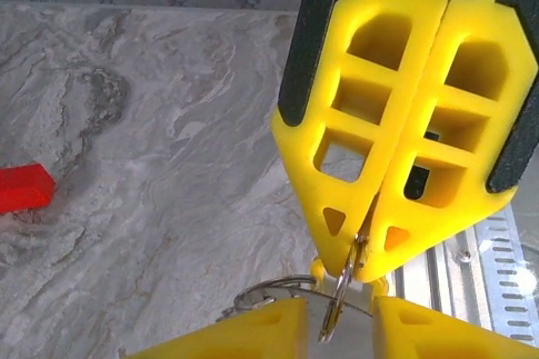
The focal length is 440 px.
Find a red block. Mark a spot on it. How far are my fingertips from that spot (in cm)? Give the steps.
Where the fingertips would meet: pixel (339, 322), depth: about 9.3 cm
Red block: pixel (15, 188), depth: about 38.6 cm
Forward = object depth - fingertip depth = 38.6 - 9.3 = 29.3 cm
Right of the fingertips: about -28.6 cm
Down from the fingertips: about -0.8 cm
Straight-line distance = sqrt(forward^2 + right^2 + down^2) = sqrt(29.3^2 + (-28.6)^2 + (-0.8)^2) = 41.0 cm
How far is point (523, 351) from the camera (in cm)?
6.7
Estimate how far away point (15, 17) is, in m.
0.60
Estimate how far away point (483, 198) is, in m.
0.09
